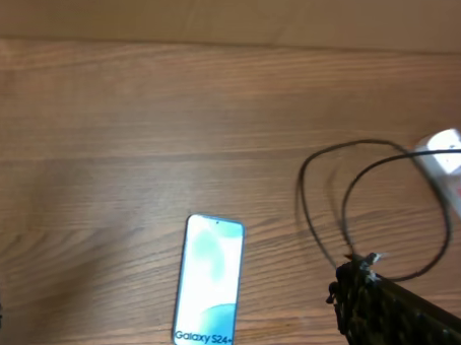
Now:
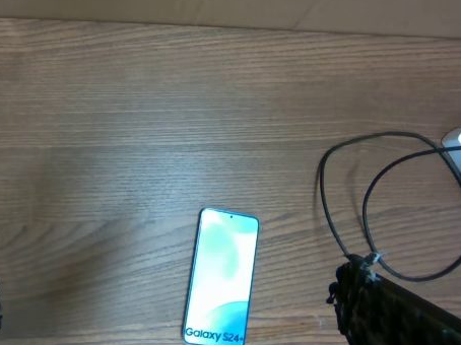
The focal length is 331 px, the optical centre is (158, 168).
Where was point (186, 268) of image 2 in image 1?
[175, 273]
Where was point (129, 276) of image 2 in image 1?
[120, 282]
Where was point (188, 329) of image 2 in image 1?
[178, 332]
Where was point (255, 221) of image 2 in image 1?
[240, 227]
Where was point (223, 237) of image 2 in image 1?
[210, 243]
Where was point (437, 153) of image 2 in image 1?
[409, 158]
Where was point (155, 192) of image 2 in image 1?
[144, 200]
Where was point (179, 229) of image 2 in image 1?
[167, 236]
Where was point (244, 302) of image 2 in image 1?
[231, 305]
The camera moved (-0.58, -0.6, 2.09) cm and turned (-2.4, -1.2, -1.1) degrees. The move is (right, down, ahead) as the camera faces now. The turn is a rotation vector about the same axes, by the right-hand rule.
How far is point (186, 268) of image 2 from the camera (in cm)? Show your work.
Match in image 1: (175, 273)
Lens distortion: small
Without the rotation = (175, 273) rotated by (2.4, 1.2, 1.1) degrees = (180, 258)
Disparity in y = 258 − 268 = -10 px
Pixels from centre = 258 − 168 = 90 px
Depth = (focal length × move down − pixels from centre × move ahead) ÷ disparity = (331 × (-0.6) − 90 × 2.09) ÷ (-10) = (-198.6 − 188.1) ÷ (-10) = -386.7 ÷ (-10) = 38.7 cm
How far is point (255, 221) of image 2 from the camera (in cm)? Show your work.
Match in image 1: (240, 227)
Lens distortion: small
Without the rotation = (240, 227) rotated by (2.4, 1.2, 1.1) degrees = (246, 215)
Disparity in x = 246 − 255 = -9 px, too small to triangulate
Depth ≈ 40.7 cm
